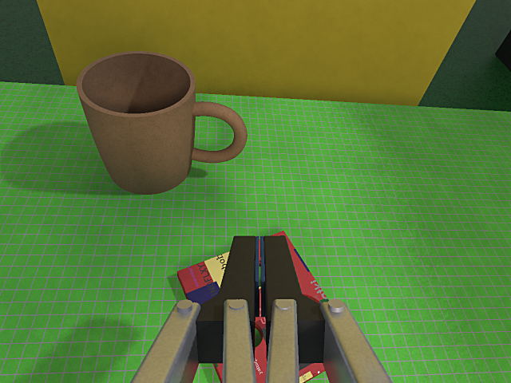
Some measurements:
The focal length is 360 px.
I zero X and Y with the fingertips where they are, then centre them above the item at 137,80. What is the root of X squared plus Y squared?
151 millimetres
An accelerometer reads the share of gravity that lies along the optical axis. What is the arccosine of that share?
40 degrees
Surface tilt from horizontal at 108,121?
90 degrees
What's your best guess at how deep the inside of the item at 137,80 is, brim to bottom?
73 millimetres
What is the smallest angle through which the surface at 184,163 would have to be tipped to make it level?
84 degrees
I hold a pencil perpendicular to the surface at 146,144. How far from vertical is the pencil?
89 degrees
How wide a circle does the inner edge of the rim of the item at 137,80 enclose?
69 millimetres
